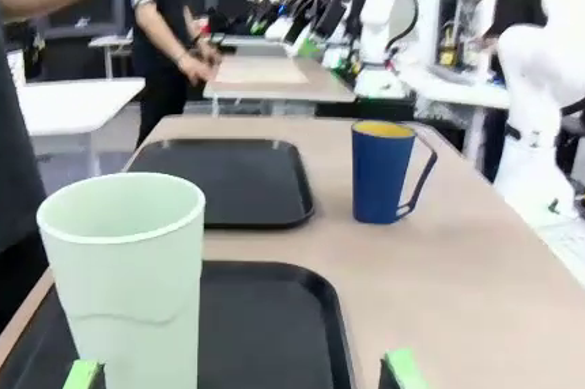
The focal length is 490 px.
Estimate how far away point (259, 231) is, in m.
0.58
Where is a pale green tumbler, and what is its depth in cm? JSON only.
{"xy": [114, 257], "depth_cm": 21.6}
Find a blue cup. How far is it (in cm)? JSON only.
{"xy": [381, 144], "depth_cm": 53.9}
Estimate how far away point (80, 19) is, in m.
4.54
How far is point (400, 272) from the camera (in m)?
0.49
